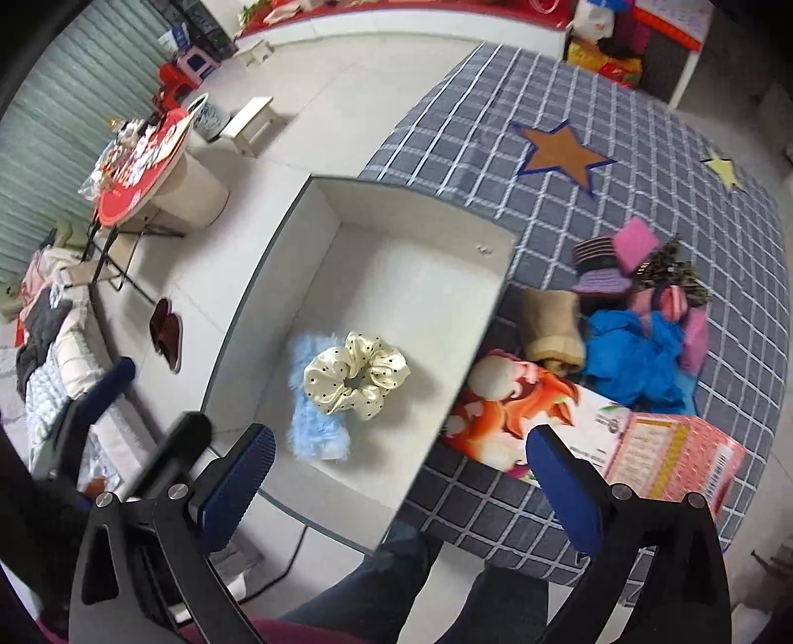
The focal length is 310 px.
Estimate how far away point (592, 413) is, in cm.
20.9
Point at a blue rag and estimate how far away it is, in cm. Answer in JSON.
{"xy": [629, 367], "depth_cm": 21.8}
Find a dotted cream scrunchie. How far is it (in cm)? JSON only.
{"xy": [381, 365], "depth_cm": 27.5}
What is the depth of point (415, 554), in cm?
48.2
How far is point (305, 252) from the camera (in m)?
0.307
